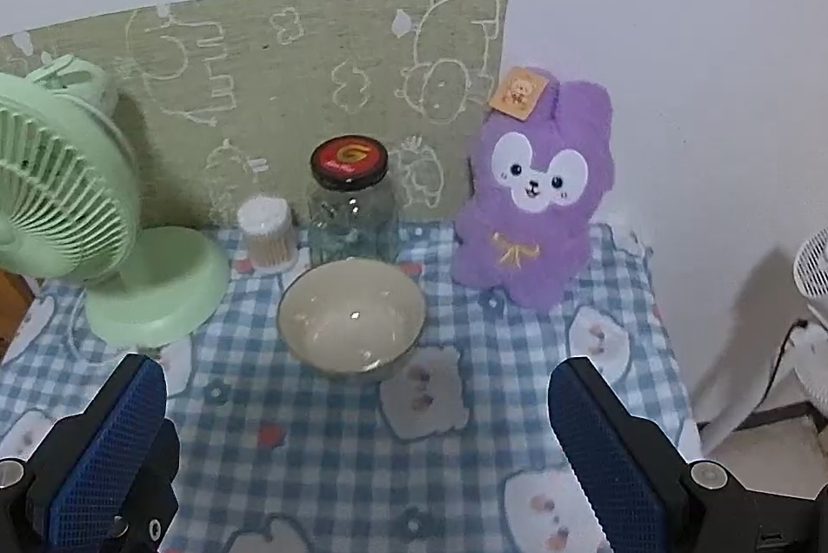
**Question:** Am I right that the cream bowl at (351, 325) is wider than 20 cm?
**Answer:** no

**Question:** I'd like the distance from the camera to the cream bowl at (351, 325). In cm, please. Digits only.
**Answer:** 48.2

